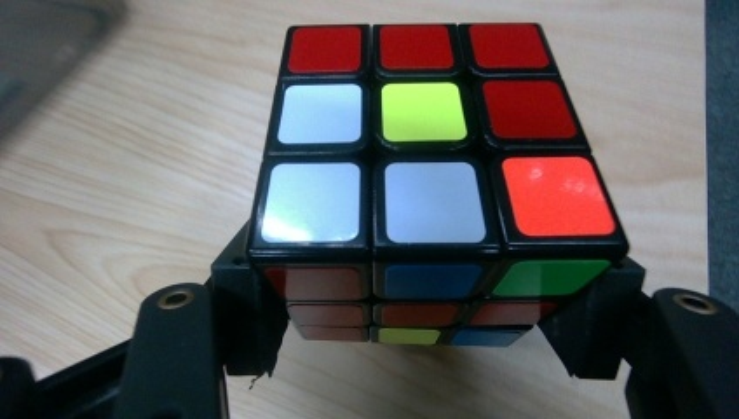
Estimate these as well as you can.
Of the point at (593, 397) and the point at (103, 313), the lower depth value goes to the point at (593, 397).
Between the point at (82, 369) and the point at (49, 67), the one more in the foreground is the point at (82, 369).
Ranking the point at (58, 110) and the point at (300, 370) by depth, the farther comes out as the point at (58, 110).
